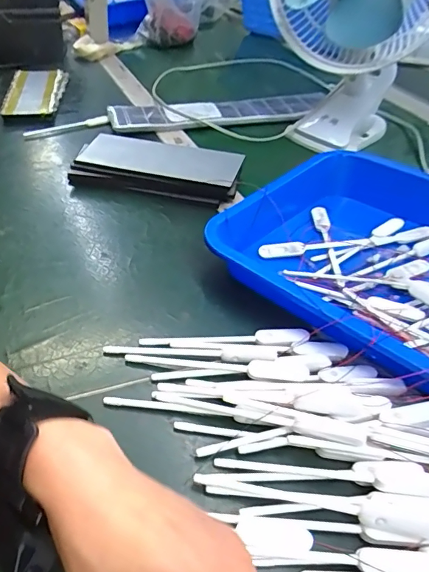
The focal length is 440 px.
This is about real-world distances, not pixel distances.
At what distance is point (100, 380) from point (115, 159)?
0.32 metres

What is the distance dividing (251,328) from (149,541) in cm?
25.1

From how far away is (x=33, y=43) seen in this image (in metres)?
0.86

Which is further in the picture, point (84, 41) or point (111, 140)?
point (84, 41)

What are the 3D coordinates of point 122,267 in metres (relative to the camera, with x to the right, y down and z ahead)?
(-0.102, -0.015, 0.458)

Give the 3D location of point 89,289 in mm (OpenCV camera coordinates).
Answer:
(-129, 7, 429)

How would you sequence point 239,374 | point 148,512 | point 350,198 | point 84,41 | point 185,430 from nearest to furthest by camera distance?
point 148,512
point 185,430
point 239,374
point 350,198
point 84,41

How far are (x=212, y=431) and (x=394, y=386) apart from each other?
0.456ft

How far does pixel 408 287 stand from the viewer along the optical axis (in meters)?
0.46

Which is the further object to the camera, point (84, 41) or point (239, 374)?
point (84, 41)

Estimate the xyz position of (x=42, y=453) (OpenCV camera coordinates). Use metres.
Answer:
(-0.083, 0.081, 0.191)

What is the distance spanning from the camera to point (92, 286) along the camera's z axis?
43.2 centimetres

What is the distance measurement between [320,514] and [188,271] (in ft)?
0.83

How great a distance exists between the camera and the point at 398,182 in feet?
1.87

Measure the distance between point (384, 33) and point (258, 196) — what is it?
24.4cm

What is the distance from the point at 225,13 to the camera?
1.18 m

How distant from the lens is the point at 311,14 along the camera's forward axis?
2.082 ft

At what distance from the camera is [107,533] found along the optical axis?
170 mm

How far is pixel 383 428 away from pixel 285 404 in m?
0.06

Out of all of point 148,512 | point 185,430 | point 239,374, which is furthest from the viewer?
point 239,374

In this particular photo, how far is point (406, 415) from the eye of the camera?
344mm

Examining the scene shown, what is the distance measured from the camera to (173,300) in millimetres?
433
